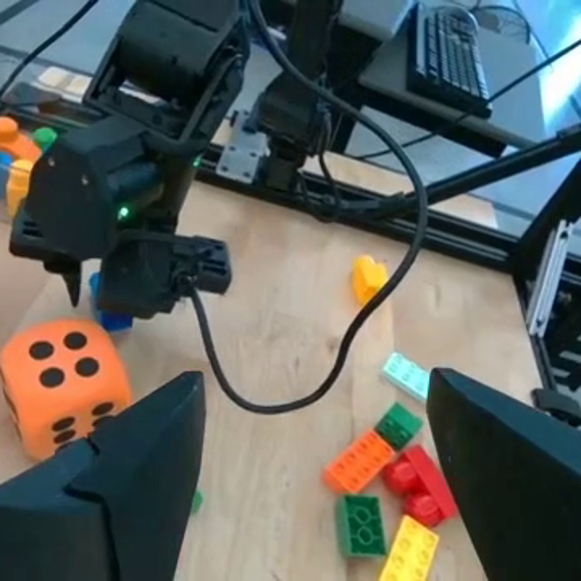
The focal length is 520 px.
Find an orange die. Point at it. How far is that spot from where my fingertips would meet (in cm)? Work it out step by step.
Where the fingertips would meet: pixel (314, 387), depth ≈ 11.0 cm
Orange die: pixel (62, 370), depth ≈ 37.6 cm
Forward = object depth − fingertip depth = 37.6 − 11.0 = 26.6 cm
Right of the fingertips ≈ -15.7 cm
Down from the fingertips ≈ 3.5 cm
Straight-line distance = √(forward² + right² + down²) = √(26.6² + (-15.7)² + 3.5²) = 31.1 cm
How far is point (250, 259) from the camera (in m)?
0.625
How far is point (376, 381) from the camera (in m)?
0.546
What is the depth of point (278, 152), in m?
0.685
